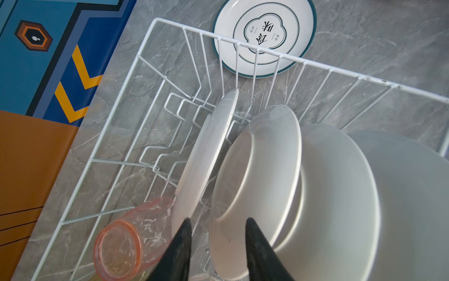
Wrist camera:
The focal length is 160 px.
Compared with the fingertips, the pink tumbler @ (133, 241) sits off to the side by 95mm left.
The approach-axis offset between the TCP and the pink tumbler @ (133, 241) is 50mm.
In the camera picture, the jaws need to travel toward the plate @ (276, 25) by going up.
In the gripper frame, the vertical correction needed to align with the pink tumbler @ (133, 241) is 90mm down.
Ignoring sideways offset, the plate @ (276, 25) is ahead of the fingertips along the tool axis by 282mm.
